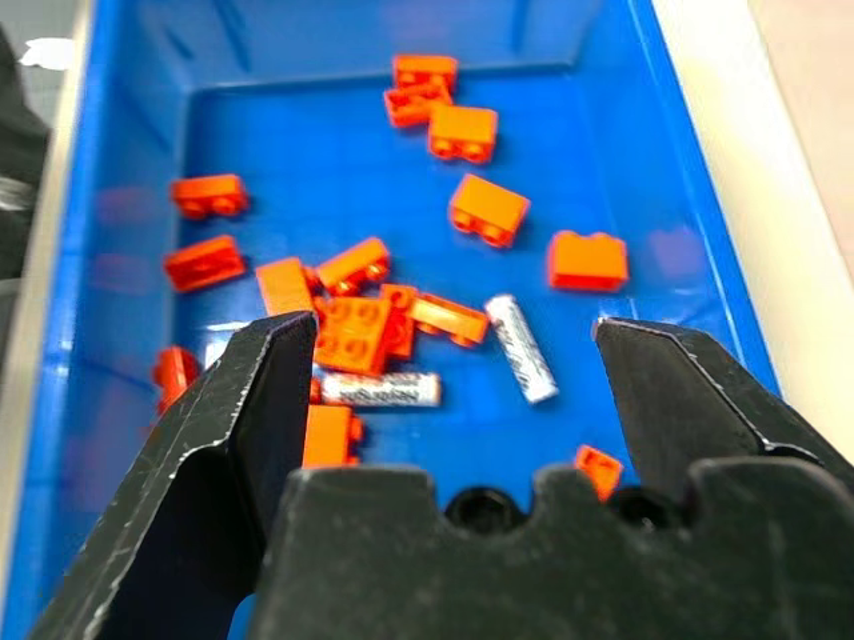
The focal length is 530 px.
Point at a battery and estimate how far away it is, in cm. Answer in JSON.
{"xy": [529, 366], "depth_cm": 21.8}
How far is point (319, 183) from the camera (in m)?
0.27
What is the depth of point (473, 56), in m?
0.27
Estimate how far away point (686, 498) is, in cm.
5.4
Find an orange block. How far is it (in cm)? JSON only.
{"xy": [591, 263], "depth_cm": 22.9}
